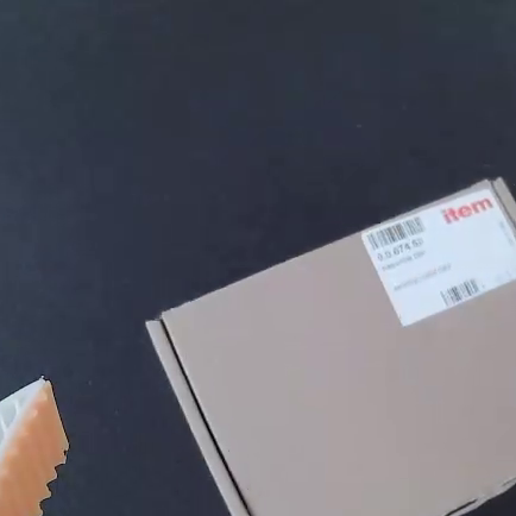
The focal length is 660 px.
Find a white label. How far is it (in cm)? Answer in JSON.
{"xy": [446, 250], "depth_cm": 28.1}
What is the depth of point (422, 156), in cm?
40.6
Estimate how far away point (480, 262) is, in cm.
28.1
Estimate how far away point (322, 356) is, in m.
0.26
